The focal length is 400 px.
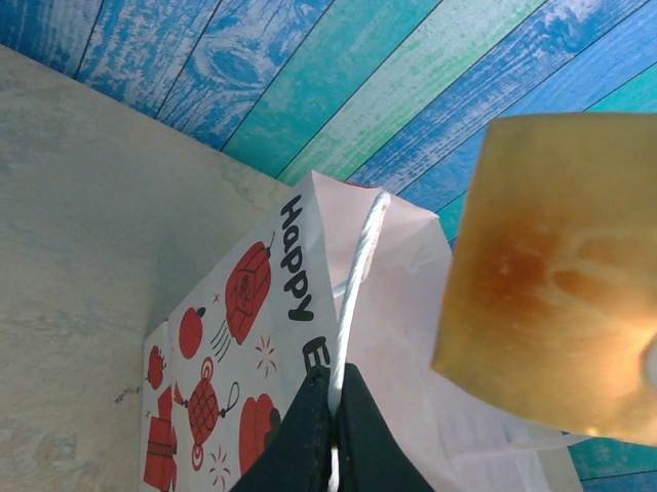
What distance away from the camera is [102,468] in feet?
0.99

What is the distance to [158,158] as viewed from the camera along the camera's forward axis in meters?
0.48

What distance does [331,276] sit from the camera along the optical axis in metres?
0.18

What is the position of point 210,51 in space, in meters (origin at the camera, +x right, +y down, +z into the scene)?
(-0.139, -0.227, 0.464)

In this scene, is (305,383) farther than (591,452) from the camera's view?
No

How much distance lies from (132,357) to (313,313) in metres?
0.25

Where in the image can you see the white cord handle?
(359, 256)

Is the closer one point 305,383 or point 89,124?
point 305,383

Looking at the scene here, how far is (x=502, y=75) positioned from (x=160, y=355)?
1.702ft

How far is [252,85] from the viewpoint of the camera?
0.50 m

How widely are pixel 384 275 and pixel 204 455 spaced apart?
0.15 m

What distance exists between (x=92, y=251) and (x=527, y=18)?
0.54m

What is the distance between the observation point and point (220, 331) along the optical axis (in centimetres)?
24.4

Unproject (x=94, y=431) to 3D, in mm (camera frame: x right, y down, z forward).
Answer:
(-184, 144, 309)

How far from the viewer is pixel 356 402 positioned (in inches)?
2.83

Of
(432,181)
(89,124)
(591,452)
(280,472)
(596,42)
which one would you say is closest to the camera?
(280,472)

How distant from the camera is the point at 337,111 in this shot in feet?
1.79

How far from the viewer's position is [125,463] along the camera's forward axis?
31.2 centimetres
